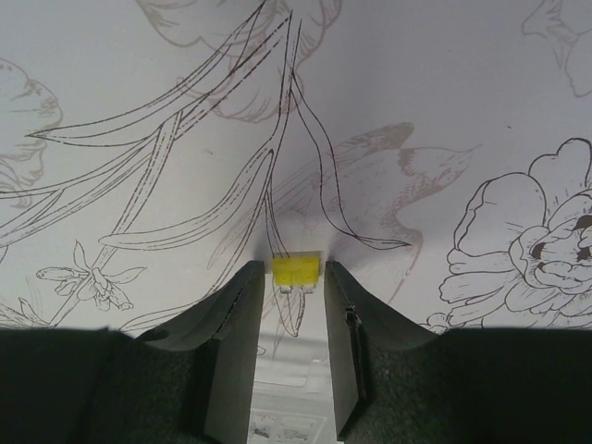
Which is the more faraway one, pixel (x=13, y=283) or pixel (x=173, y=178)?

pixel (x=13, y=283)

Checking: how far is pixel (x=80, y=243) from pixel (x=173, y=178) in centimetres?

5.1 centimeters

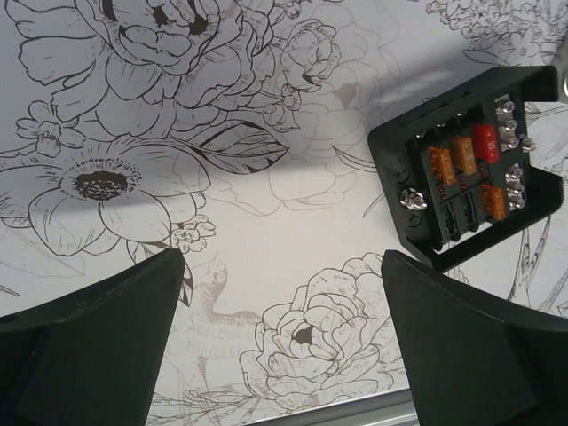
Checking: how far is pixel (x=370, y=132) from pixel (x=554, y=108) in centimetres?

12.4 centimeters

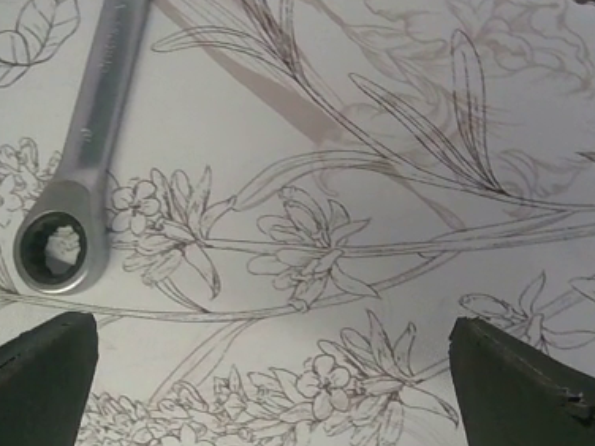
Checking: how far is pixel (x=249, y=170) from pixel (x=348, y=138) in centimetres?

4.0 centimeters

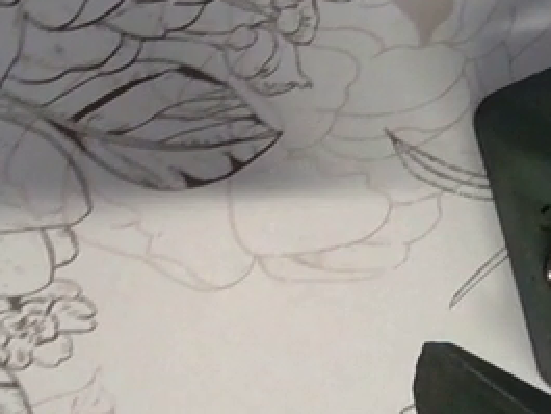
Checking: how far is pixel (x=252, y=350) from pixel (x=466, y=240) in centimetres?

5.8 centimeters

